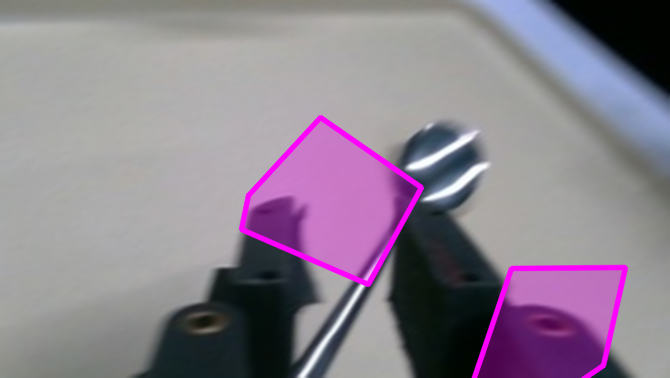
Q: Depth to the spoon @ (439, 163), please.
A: 23.6cm
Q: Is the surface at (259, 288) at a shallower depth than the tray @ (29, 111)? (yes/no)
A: yes
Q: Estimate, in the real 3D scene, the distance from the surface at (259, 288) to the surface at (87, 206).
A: 10.0cm
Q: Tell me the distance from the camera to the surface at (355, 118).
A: 25.1cm
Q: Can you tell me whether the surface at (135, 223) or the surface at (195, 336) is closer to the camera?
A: the surface at (195, 336)
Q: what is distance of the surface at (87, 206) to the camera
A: 15.1cm
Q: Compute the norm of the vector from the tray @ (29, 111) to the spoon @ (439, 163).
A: 16.3cm
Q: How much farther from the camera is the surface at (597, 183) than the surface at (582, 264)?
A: 6.8cm
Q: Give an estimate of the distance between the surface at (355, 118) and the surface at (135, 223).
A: 12.6cm
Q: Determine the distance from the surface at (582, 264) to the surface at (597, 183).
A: 8.8cm
